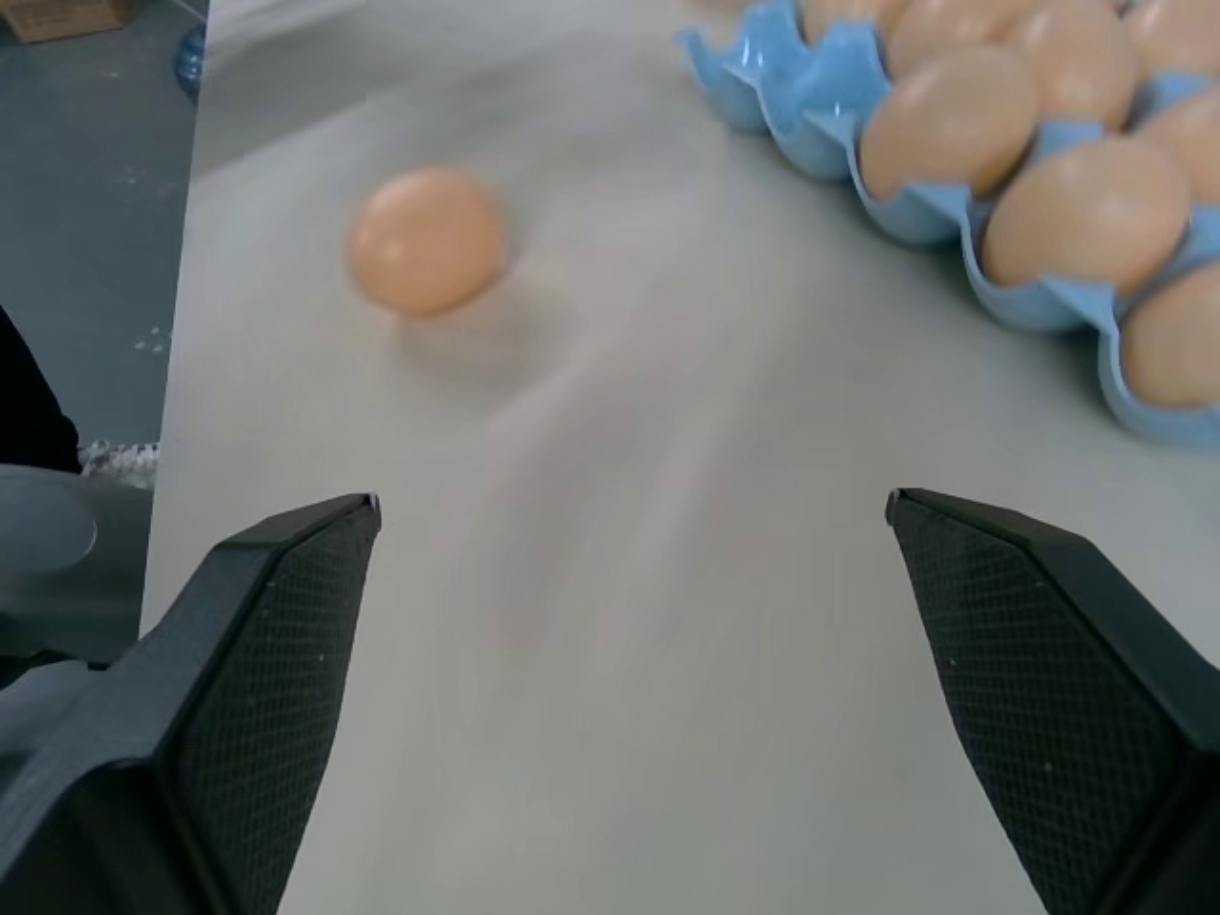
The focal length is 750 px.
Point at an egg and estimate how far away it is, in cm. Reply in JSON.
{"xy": [1098, 214], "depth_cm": 17.7}
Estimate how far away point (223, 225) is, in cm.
27.2
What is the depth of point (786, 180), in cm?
27.1
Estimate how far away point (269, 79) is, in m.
0.342
